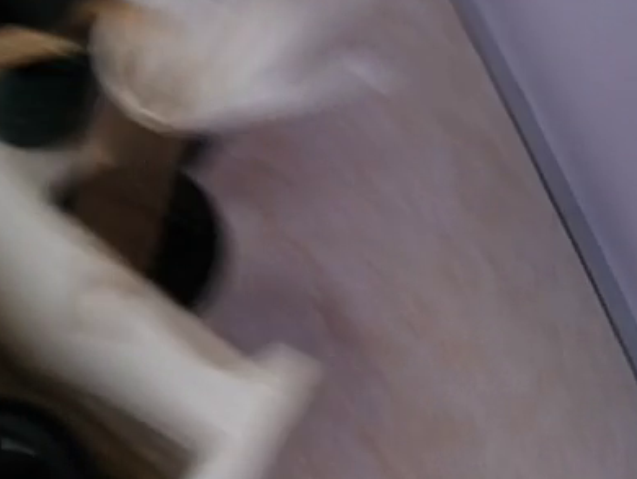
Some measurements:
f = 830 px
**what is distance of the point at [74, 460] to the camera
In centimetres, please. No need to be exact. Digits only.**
30

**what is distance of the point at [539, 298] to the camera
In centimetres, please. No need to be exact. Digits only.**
58

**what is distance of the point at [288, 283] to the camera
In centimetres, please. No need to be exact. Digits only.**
53

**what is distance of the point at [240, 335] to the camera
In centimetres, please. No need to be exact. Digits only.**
50

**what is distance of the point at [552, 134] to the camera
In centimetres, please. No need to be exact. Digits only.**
66

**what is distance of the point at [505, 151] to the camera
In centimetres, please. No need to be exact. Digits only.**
63

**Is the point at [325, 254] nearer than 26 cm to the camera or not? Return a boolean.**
False

